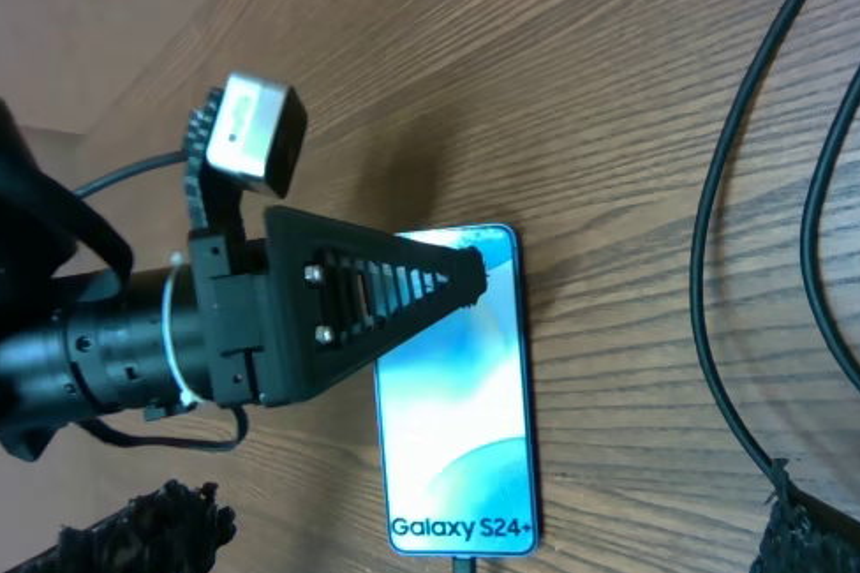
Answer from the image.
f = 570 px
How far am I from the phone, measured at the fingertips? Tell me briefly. Close to 7.5 inches.
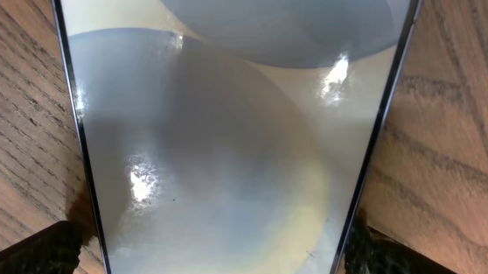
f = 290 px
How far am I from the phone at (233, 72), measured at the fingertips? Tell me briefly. Close to 2.3 inches.
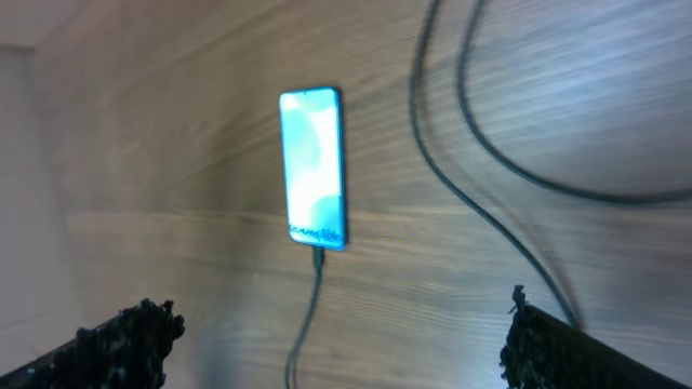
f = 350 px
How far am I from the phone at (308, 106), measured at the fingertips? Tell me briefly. Close to 10.9 inches.
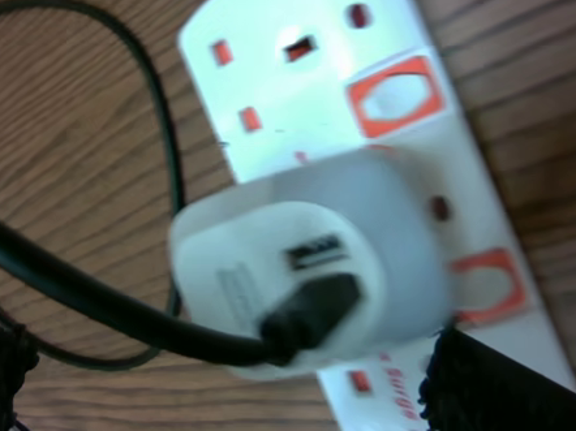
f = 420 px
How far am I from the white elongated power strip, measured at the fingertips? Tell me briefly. Close to 3.2 inches.
